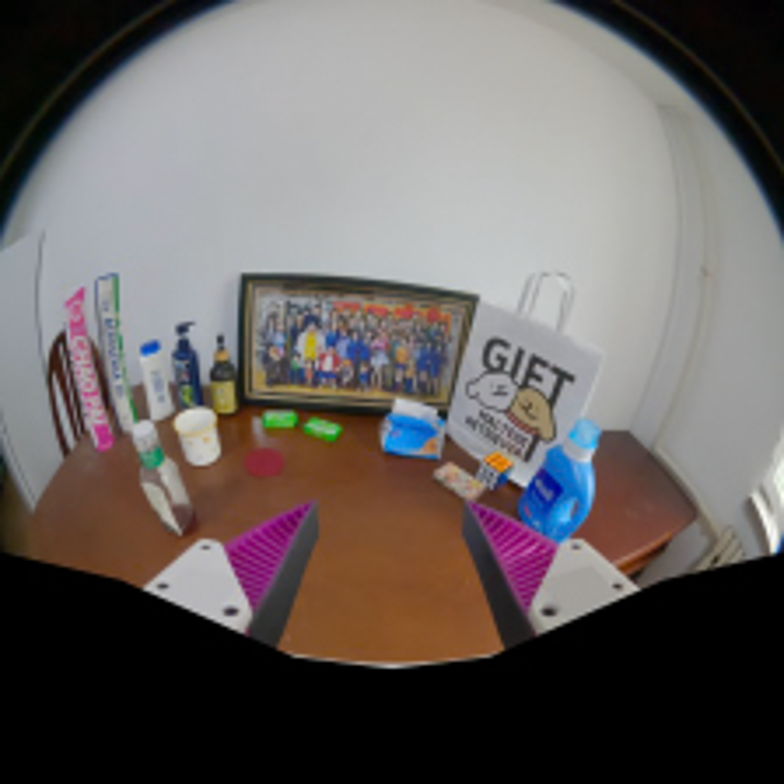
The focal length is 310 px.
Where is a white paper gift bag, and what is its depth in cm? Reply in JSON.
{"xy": [526, 393], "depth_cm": 58.0}
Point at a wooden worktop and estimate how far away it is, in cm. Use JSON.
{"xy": [369, 579], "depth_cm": 39.3}
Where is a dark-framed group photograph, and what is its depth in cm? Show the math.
Pixel: (351, 344)
Endpoints: (351, 406), (359, 280)
Size in pixels = sqrt((359 - 351)**2 + (406 - 280)**2) = 126 px
Actual size ~ 32.0 cm
Depth = focal length * actual size / size in pixels = 310 * 32.0 / 126 = 78.7 cm
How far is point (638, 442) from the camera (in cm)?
88.4
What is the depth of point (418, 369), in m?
0.795
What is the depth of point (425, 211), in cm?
68.1
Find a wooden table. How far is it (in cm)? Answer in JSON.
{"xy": [369, 526], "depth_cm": 48.7}
